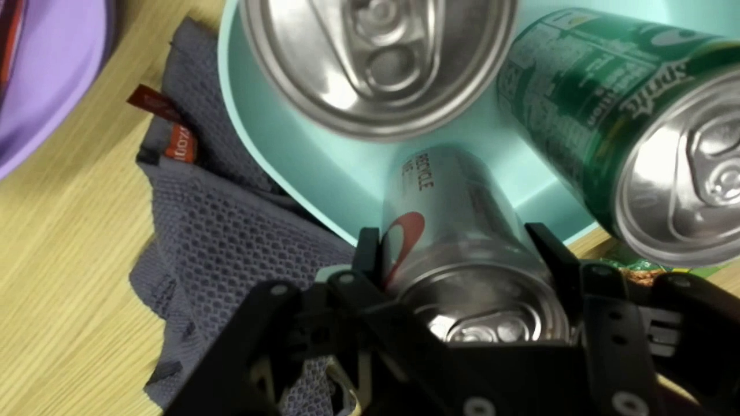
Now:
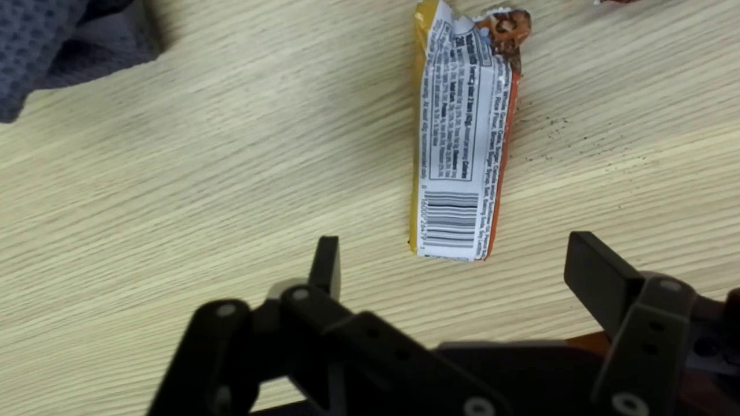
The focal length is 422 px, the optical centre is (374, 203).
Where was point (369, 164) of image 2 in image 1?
hidden
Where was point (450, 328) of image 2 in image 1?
out of view
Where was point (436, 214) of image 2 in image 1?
out of view
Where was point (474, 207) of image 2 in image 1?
out of view
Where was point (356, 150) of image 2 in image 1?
hidden
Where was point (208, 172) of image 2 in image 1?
out of view
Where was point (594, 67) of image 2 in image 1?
hidden
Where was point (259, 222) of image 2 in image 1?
out of view
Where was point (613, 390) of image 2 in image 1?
on the gripper
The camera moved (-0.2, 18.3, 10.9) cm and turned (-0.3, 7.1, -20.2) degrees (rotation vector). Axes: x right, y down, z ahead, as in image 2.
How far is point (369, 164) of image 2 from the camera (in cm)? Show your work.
Same point in image 1: hidden, so can't triangulate
Depth by eye ~ 21.8 cm
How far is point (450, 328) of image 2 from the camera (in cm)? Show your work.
Same point in image 1: out of view, so can't triangulate
Depth by eye ~ 27.3 cm
